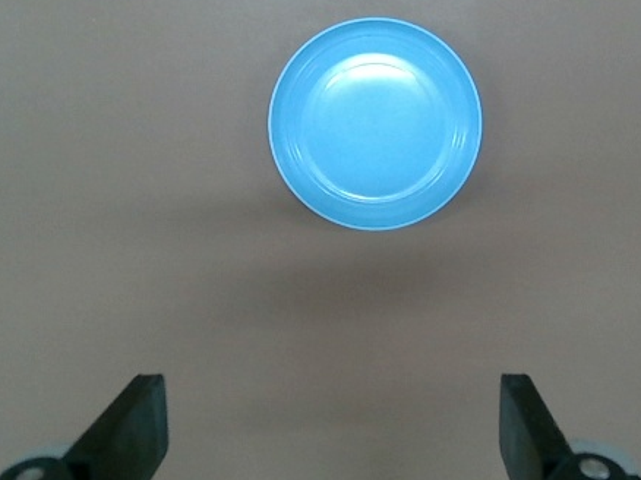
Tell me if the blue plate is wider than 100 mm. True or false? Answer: true
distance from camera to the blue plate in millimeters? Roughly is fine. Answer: The z-distance from the camera to the blue plate is 539 mm.
